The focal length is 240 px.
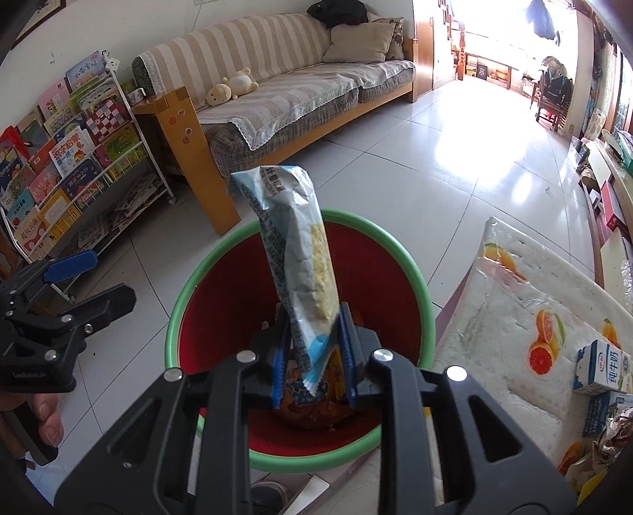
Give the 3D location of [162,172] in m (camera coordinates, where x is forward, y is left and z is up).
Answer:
(1.027, 0.784, 0.389)

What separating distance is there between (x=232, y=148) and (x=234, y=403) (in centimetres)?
81.4

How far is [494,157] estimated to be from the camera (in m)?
1.091

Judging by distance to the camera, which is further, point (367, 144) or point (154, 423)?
point (367, 144)

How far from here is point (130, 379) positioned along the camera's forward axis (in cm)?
57.7

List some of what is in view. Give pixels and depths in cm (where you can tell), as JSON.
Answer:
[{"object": "milk carton", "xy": [601, 367]}, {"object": "fruit-print cloth", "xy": [514, 301], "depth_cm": 18.7}]

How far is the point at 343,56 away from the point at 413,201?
1.239 m

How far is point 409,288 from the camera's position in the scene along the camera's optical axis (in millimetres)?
198

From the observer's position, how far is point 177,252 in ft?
3.001

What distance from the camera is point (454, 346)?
0.177 metres

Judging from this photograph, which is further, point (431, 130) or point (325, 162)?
point (431, 130)

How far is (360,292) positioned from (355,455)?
19.3 cm

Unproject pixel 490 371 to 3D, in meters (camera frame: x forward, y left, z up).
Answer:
(0.154, -0.156, -0.110)

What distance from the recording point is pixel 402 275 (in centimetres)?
20.6

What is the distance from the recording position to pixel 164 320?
719mm

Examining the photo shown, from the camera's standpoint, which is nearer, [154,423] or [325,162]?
[154,423]

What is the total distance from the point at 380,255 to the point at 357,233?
31 mm

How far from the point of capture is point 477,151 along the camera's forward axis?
1.138 m
